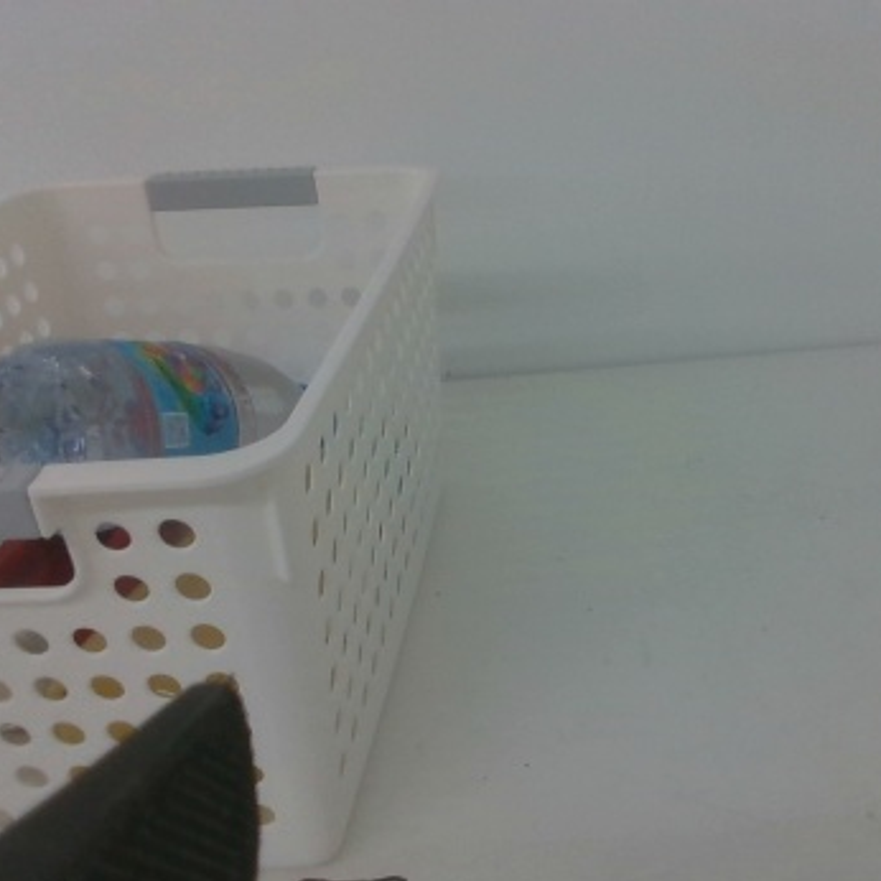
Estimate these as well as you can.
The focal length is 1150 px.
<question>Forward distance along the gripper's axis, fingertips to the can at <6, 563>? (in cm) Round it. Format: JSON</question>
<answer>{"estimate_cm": 18}</answer>
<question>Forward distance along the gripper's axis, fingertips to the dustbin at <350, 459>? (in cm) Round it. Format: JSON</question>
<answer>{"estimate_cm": 19}</answer>
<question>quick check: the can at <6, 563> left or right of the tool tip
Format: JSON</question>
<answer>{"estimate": "left"}</answer>
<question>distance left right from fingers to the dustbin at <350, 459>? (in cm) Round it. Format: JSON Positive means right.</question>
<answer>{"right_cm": -6}</answer>
